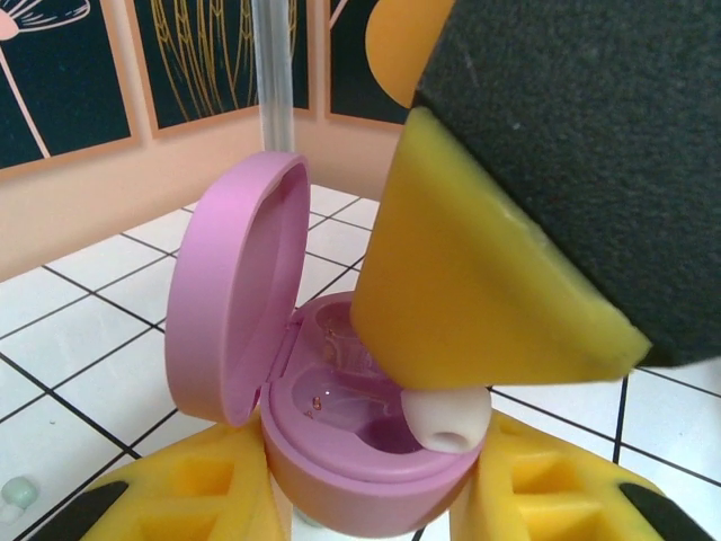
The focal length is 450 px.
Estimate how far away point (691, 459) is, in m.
0.323
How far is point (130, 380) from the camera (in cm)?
37.0
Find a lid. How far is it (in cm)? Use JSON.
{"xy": [239, 338], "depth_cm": 8.3}
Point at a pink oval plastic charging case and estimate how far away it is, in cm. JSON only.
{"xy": [346, 459], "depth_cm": 6.4}
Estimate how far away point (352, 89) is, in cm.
71.2
